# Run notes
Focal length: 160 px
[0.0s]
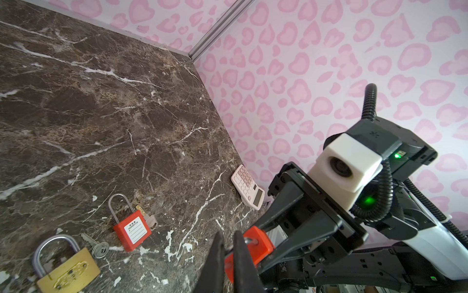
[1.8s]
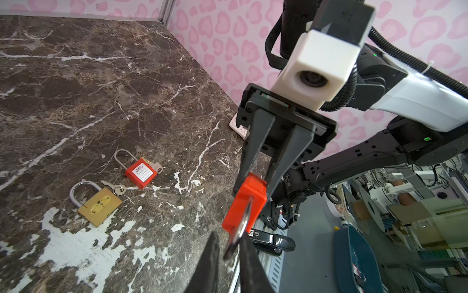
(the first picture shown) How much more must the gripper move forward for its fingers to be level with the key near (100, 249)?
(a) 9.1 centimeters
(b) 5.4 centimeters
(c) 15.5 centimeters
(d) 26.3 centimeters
a
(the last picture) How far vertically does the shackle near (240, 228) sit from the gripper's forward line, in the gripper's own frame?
up: 0.8 centimeters
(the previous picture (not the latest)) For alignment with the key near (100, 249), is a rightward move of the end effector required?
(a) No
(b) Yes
a
